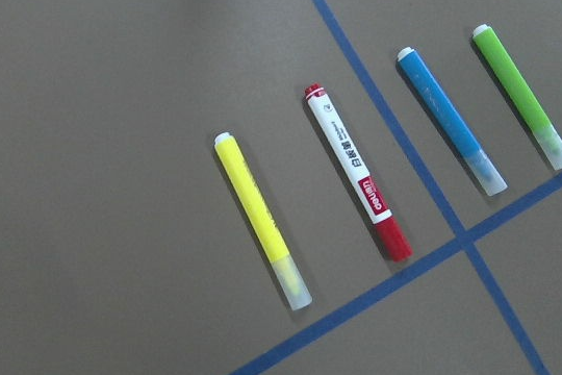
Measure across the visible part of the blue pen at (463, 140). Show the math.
Actual size ≈ 13.4 cm
Edges: (403, 50), (499, 192)
Size in the image = sqrt((499 - 403)^2 + (192 - 50)^2) = 171 px
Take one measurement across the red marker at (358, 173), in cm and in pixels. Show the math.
Actual size ≈ 14.3 cm
Edges: (312, 86), (403, 258)
Size in the image = sqrt((403 - 312)^2 + (258 - 86)^2) = 195 px
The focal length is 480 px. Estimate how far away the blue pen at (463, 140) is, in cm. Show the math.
Depth = focal length * actual size / size in the image = 480 * 13.4 / 171 = 37.6 cm
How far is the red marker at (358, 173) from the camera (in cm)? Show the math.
Depth = focal length * actual size / size in the image = 480 * 14.3 / 195 = 35.2 cm
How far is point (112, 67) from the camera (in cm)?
36.3
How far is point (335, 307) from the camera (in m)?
0.343
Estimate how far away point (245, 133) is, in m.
0.365
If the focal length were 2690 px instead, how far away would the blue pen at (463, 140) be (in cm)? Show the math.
Depth = focal length * actual size / size in the image = 2690 * 13.4 / 171 = 210.8 cm
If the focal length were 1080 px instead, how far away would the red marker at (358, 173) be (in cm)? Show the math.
Depth = focal length * actual size / size in the image = 1080 * 14.3 / 195 = 79.2 cm
